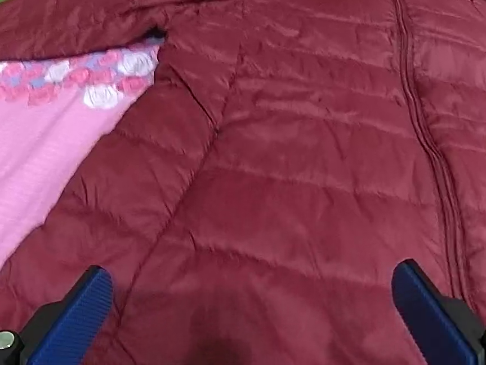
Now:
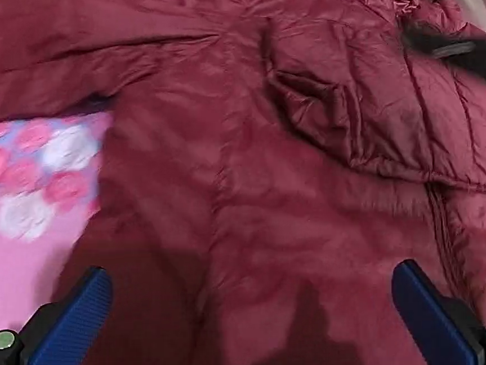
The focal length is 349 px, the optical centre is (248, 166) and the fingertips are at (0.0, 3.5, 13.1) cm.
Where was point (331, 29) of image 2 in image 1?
out of view
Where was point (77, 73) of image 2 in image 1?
[141, 20]
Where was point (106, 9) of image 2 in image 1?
out of view
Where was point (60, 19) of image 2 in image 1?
out of view
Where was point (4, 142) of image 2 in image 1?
[87, 64]
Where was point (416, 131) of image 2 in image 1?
[389, 48]
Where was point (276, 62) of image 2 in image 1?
[281, 11]
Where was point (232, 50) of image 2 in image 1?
[248, 5]
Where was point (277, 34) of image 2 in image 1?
out of view
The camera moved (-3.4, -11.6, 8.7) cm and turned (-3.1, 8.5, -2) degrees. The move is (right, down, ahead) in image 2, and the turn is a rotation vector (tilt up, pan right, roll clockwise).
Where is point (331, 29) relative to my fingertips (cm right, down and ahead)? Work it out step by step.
Same point in image 1: out of view, so can't triangulate
Depth by eye ≈ 29.8 cm
Right of the camera ≈ 7.7 cm
Down from the camera ≈ -12.6 cm
Offset = (right, down, depth) - fingertips = (7.7, -12.6, 29.8) - (0.0, 3.5, 13.1) = (7.7, -16.1, 16.7) cm
Between the fingers? no
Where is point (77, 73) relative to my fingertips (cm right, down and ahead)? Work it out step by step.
Same point in image 1: (141, 20)
Lens distortion: too large to triangulate
Depth by eye ≈ 23.7 cm
Right of the camera ≈ -13.0 cm
Down from the camera ≈ -7.1 cm
Offset = (right, down, depth) - fingertips = (-13.0, -7.1, 23.7) - (0.0, 3.5, 13.1) = (-13.0, -10.6, 10.6) cm
Between the fingers? no
